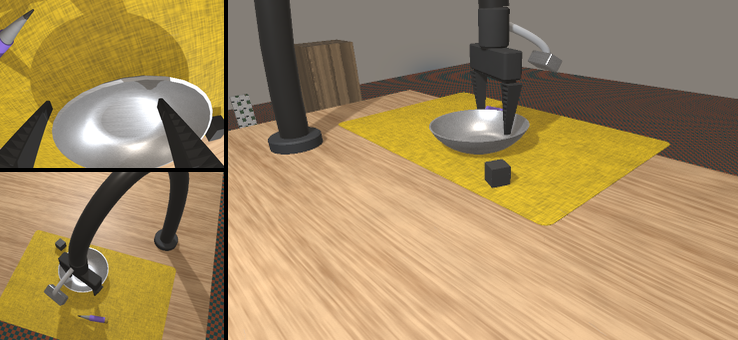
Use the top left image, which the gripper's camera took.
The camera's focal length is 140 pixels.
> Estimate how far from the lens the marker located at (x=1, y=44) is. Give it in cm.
roughly 10 centimeters
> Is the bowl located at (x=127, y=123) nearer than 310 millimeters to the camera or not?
yes
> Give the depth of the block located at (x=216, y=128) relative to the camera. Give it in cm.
roughly 17 centimeters
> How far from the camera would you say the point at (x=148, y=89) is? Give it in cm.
roughly 14 centimeters
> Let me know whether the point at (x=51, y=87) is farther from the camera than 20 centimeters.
no
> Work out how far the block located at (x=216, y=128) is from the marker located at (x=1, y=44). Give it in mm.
roughly 281 millimeters
